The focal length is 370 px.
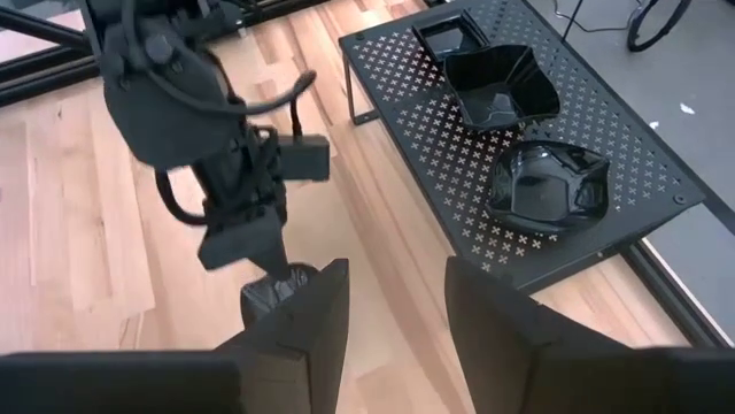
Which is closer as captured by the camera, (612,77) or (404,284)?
(404,284)

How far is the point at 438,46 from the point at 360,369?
0.353m

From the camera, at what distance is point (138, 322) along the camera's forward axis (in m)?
0.425

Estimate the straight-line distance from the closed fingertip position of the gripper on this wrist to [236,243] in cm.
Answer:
16.7

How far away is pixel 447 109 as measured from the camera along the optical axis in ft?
1.211

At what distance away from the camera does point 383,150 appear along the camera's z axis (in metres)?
0.514

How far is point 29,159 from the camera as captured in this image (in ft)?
1.753

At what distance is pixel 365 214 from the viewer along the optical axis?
1.549ft

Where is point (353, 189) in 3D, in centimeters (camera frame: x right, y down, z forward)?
(-1.5, -2.6, 48.9)

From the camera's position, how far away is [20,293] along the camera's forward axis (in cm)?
44.6

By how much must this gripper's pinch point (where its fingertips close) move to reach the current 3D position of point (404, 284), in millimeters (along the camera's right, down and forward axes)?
(36, 68, 321)

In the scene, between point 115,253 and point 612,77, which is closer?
point 115,253

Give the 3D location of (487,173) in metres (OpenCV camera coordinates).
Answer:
(0.111, -0.033, 0.336)

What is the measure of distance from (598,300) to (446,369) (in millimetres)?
190

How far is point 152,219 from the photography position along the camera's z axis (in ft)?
1.582

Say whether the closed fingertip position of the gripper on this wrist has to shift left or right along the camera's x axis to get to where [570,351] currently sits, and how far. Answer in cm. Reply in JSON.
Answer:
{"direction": "right", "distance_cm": 2.2}

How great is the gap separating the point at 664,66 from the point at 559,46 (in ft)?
5.773

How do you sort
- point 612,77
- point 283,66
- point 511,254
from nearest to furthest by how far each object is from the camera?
point 511,254, point 283,66, point 612,77

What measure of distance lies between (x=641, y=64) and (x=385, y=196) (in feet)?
5.962

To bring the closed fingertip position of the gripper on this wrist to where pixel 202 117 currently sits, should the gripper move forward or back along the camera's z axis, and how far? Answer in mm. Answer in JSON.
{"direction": "forward", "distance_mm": 99}

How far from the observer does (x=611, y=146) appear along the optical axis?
0.342 metres

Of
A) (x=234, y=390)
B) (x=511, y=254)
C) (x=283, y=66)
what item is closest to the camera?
(x=234, y=390)

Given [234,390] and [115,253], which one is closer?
[234,390]

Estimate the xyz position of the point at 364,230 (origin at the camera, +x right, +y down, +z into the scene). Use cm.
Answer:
(0.0, 2.6, 46.2)

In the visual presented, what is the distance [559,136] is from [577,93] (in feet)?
0.192

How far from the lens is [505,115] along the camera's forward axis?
0.360 metres

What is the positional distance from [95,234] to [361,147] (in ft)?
1.193
